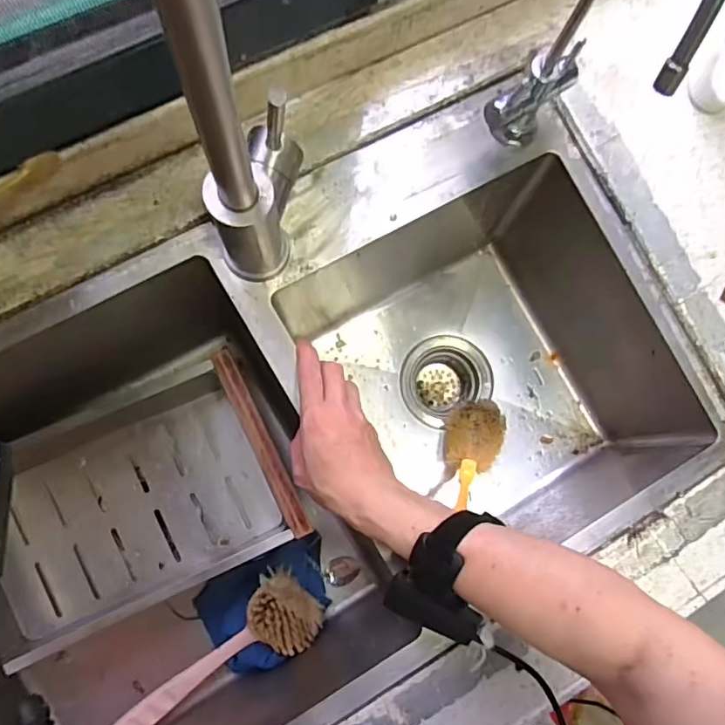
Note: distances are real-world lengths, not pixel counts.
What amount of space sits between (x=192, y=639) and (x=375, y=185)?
501 millimetres

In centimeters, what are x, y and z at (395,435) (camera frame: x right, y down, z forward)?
(4.2, 9.0, 63.3)

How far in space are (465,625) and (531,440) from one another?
0.331 meters

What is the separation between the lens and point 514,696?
0.416 metres

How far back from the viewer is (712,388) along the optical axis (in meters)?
0.489

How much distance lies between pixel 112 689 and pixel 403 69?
669 mm

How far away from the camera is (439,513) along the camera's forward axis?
1.225 feet

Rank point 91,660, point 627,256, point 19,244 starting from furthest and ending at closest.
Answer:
point 91,660 → point 627,256 → point 19,244

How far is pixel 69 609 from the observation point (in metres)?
0.575

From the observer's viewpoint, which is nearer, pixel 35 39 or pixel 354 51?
pixel 35 39

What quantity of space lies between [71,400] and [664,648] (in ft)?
1.969

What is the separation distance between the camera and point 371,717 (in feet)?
1.321

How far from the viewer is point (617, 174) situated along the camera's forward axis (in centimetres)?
51.3

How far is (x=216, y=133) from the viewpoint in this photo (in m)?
0.305

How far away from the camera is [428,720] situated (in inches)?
15.94

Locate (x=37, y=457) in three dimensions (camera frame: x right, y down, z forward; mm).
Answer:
(-342, 108, 606)

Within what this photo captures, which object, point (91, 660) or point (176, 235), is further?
point (91, 660)

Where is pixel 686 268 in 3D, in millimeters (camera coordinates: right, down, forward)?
(301, -83, 501)

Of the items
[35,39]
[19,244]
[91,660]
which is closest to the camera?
[35,39]

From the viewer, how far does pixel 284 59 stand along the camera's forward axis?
45.3 cm

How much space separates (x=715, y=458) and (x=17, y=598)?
0.711 m

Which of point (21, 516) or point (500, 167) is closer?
point (500, 167)

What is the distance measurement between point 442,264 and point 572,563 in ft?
1.464
